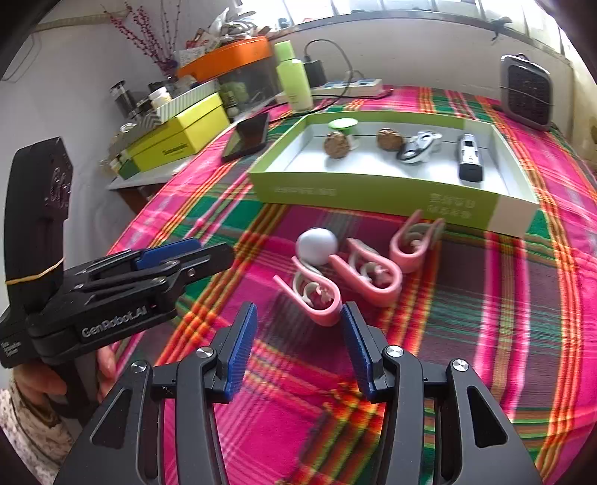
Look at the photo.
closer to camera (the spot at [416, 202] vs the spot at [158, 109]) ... The spot at [416, 202].
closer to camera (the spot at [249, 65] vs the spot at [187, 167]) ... The spot at [187, 167].
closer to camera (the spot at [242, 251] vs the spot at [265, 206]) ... The spot at [242, 251].
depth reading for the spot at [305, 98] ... 37 centimetres.
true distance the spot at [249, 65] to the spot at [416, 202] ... 63 centimetres.
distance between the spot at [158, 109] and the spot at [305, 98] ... 29 centimetres.
